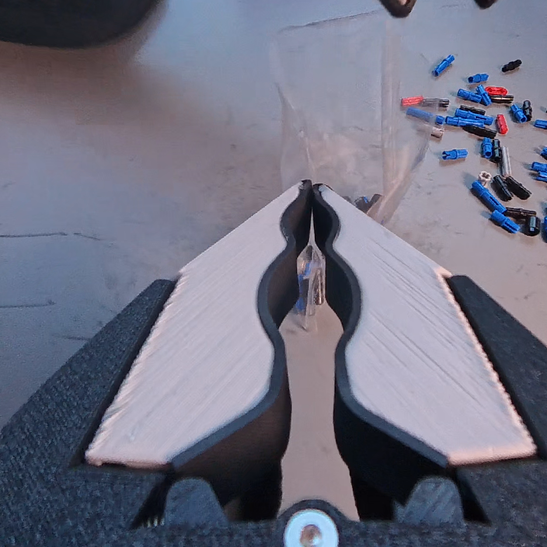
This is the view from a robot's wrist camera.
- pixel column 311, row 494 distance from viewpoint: 17 cm
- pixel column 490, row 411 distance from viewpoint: 7 cm
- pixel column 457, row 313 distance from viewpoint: 9 cm
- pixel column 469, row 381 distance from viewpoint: 7 cm
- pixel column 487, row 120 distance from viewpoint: 28 cm
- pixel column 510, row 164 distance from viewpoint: 26 cm
